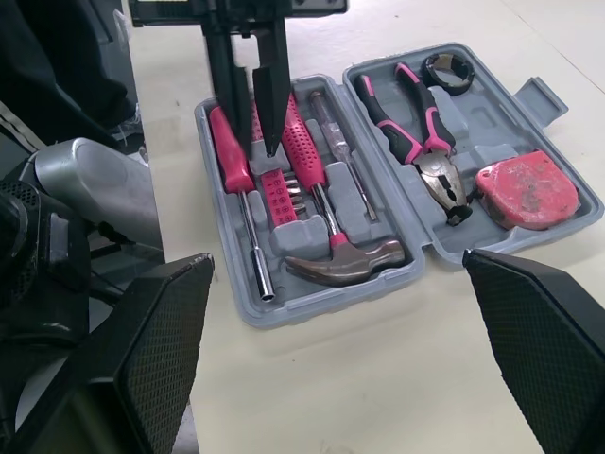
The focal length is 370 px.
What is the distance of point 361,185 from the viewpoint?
0.27 metres

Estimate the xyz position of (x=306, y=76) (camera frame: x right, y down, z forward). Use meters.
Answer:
(0.003, -0.131, 0.323)

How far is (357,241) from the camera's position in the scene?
25.0 centimetres

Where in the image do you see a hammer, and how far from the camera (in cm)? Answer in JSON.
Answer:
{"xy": [348, 261], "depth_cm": 23.6}

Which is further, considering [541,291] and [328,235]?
[328,235]

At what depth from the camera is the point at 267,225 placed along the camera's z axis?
258mm

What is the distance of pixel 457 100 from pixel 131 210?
0.35 metres

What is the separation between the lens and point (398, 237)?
24.8 centimetres

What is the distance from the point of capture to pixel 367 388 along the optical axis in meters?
0.21

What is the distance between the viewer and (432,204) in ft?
0.85

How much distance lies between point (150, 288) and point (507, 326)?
77 mm

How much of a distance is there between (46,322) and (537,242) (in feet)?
1.17

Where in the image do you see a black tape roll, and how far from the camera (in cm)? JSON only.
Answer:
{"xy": [446, 69], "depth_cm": 34.0}

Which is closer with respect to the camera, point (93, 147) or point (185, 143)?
point (185, 143)

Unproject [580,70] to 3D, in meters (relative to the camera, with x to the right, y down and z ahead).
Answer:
(0.261, -0.148, 0.349)

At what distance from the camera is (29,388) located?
11.23 inches

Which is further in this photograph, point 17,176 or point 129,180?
point 129,180

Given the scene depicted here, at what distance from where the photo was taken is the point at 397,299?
9.54 inches

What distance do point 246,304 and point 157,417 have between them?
0.16 m

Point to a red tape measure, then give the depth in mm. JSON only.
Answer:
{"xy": [525, 189], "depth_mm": 254}
